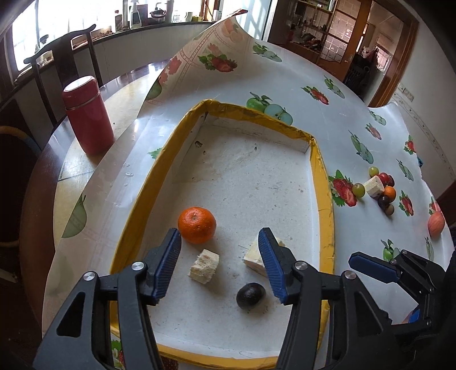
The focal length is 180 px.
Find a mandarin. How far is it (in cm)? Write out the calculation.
Position in the image: (197, 225)
Edges: (177, 220), (215, 230)
Apparent span = √((215 - 177)² + (230 - 220)²) = 39 px
True span ≈ 3.5 cm
Depth = focal length × true span / apparent span = 180 × 3.5 / 39 = 16.2 cm
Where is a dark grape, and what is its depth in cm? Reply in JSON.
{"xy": [251, 295], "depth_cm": 12.6}
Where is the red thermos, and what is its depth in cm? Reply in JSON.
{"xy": [87, 114], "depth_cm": 19.2}
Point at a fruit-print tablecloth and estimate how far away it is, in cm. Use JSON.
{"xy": [328, 122], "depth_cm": 31.1}
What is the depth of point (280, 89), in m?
0.326
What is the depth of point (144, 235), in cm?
15.3
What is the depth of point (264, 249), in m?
0.101
